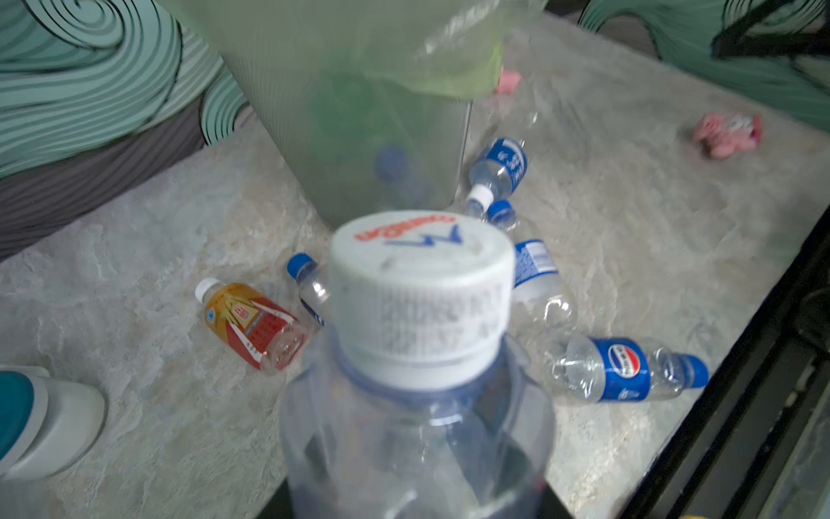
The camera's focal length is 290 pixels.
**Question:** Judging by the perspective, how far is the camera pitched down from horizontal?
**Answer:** 61 degrees

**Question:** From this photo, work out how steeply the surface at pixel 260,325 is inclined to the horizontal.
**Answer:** 3 degrees

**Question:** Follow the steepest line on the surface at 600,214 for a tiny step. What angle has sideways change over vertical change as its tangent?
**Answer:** 90 degrees

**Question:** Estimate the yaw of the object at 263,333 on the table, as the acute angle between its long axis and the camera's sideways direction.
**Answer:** 31 degrees

